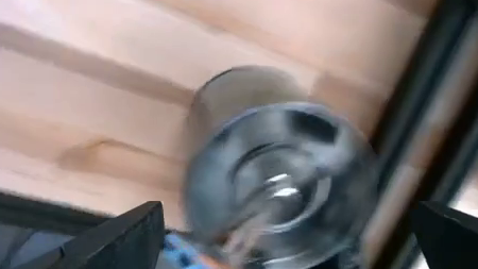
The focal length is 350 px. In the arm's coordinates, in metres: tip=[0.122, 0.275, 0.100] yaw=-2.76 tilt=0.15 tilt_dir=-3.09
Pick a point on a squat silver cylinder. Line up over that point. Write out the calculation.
Squat silver cylinder: at (282, 153)
Going straight down, the gripper lands at: (280, 173)
Gap right in the image ≈ 0.001 m
Gap up in the image ≈ 0.007 m
Image right, in the arm's axes = (cos(yaw), sin(yaw)) = (cos(-2.76), sin(-2.76)) = (-0.928, -0.372)
Image up, in the arm's axes = (-sin(yaw), cos(yaw)) = (0.372, -0.928)
Move = gap right × image right + gap up × image up = 0.001 × (-0.928, -0.372) + 0.007 × (0.372, -0.928) = (0.002, -0.007) m
New position = tip + move = (0.122, 0.275) + (0.002, -0.007) = (0.124, 0.268) m
Length of the move = √(0.002² + (-0.007)²) = 0.007 m
Lined up to begin with (within 0.02 m)? 0.007 < 0.02, so yes
